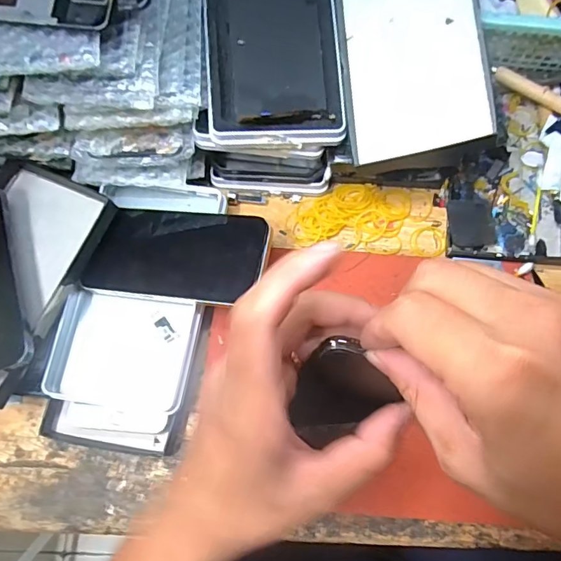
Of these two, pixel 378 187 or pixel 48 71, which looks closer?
pixel 48 71

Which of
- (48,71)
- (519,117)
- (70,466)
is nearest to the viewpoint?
(48,71)

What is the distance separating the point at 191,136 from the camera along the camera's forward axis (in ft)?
1.220

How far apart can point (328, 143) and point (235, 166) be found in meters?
0.092

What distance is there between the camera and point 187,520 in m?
0.210

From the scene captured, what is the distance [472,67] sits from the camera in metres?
0.341

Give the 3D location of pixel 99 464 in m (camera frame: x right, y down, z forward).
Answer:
(-0.136, 0.143, 0.355)

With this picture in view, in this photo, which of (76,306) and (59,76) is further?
(76,306)

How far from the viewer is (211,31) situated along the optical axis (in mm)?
381

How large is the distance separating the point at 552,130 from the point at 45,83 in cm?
37.4

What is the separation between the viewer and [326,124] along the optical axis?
0.351 meters

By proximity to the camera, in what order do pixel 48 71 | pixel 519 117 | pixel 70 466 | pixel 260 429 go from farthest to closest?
1. pixel 519 117
2. pixel 70 466
3. pixel 48 71
4. pixel 260 429

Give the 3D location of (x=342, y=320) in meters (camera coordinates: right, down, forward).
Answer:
(0.032, 0.021, 0.223)

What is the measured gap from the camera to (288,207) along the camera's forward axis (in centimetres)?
40.9

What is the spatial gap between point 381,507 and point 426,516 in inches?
1.32

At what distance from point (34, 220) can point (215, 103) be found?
0.563ft

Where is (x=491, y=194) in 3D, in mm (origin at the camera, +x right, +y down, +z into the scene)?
(181, -71, 379)

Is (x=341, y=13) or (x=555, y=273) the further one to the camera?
(x=341, y=13)

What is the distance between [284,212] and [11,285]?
0.213m

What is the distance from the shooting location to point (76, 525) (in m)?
0.339

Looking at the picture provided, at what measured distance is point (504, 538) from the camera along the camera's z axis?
11.22 inches

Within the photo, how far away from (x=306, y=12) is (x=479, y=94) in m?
0.150

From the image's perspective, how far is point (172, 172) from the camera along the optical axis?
393 millimetres
